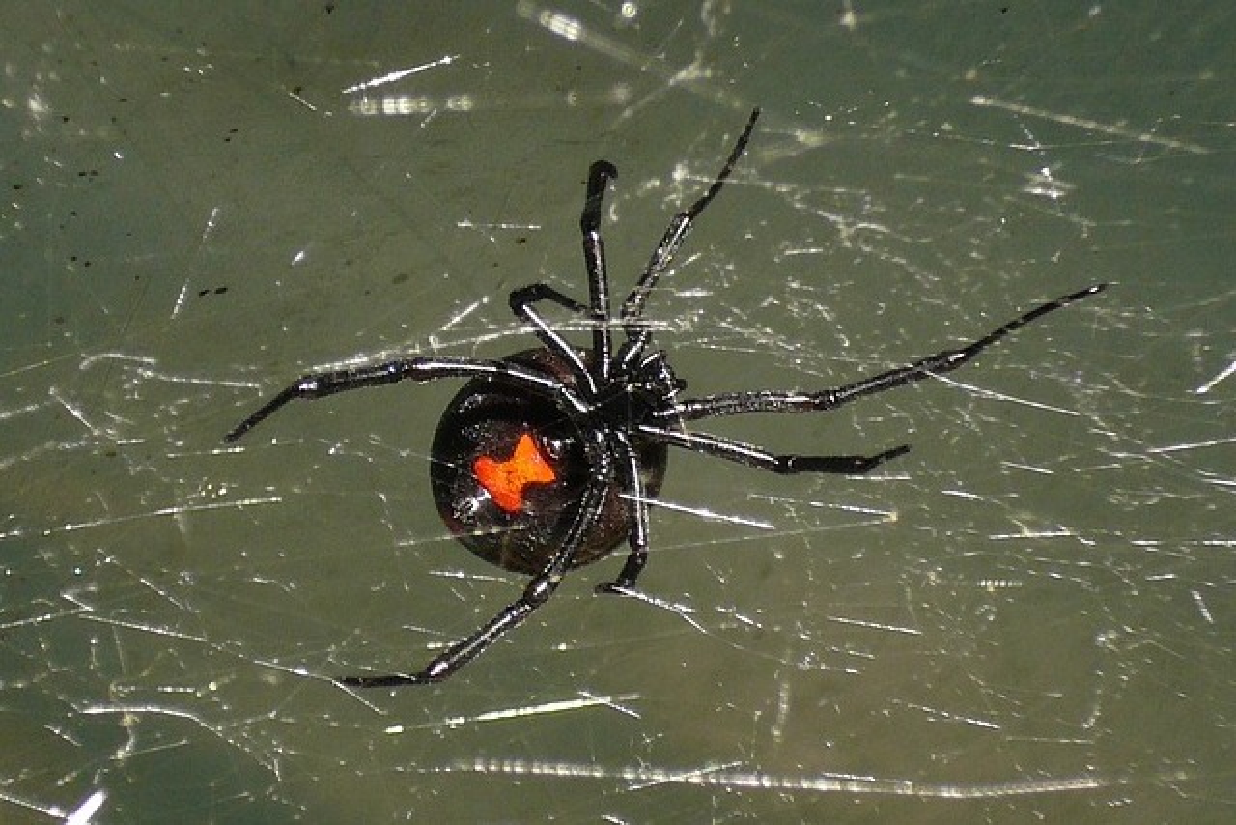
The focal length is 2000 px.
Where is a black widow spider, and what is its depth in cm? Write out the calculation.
Location: (588, 426)
Endpoints: (232, 441), (1097, 286)
Size in the image = √((1097 − 232)² + (441 − 286)²) = 879 px
Physical size ≈ 3.7 cm
Depth = focal length × physical size ÷ size in the image = 2000 × 3.7 ÷ 879 = 8.4 cm
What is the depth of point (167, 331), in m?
0.09
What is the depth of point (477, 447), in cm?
8.0
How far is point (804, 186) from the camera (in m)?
0.09
